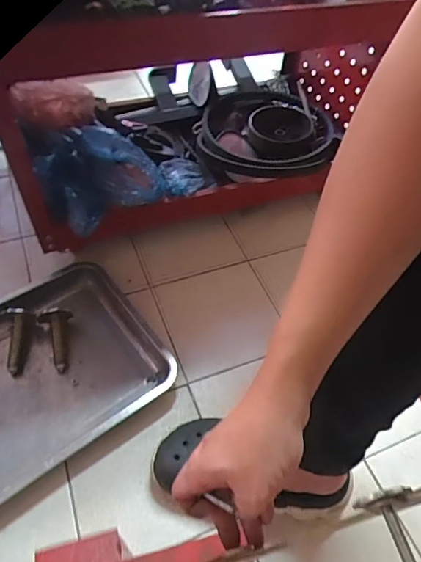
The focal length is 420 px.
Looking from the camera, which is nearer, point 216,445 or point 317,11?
point 216,445

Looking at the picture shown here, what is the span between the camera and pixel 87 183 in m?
0.667

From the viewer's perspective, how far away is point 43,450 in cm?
56.8

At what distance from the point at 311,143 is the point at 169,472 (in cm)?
63.8

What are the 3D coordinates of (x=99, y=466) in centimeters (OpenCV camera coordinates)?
(-15.0, 25.0, 56.9)

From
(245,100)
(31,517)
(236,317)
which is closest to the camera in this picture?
(31,517)

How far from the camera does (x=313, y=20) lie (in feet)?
1.860

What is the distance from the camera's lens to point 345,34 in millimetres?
611

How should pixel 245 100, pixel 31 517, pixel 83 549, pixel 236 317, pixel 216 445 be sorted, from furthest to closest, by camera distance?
pixel 245 100 → pixel 236 317 → pixel 31 517 → pixel 216 445 → pixel 83 549

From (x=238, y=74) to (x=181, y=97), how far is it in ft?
0.464

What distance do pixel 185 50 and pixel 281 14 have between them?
0.440ft

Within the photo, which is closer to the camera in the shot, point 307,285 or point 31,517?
point 307,285

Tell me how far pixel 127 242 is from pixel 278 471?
566 mm

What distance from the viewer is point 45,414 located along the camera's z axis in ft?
1.963

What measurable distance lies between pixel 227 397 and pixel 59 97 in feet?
1.837

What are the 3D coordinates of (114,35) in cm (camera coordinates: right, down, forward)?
(-10.4, -26.6, 45.7)

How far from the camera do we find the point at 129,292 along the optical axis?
2.420 ft

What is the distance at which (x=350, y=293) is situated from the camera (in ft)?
0.831

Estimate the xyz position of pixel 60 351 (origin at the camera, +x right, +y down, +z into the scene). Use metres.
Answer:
(-0.230, 0.107, 0.647)

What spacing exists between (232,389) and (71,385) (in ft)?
0.809

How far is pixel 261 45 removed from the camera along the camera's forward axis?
56.0cm

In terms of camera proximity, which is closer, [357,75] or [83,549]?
[83,549]

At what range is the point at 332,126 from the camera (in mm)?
880
